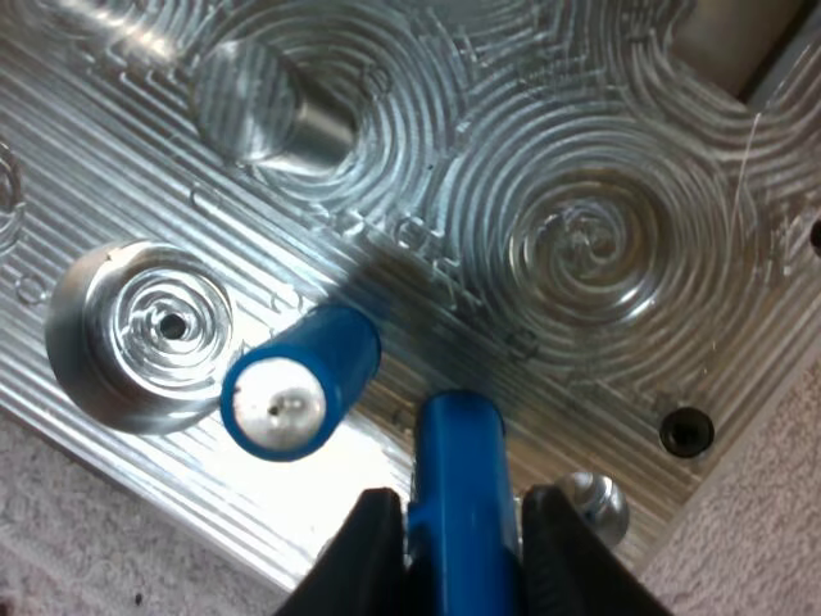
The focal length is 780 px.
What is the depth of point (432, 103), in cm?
15.1
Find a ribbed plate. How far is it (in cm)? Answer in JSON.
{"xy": [566, 227], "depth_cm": 15.3}
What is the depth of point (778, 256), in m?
0.152
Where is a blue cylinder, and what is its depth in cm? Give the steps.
Location: (291, 388)
Edge pixels: (265, 344), (341, 419)
Size in the image = √((341 − 265)² + (419 − 344)²) = 107 px
Real size ≈ 1.6 cm
Depth = focal length × real size ÷ size in the image = 780 × 1.6 ÷ 107 = 11.7 cm
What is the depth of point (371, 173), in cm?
15.3
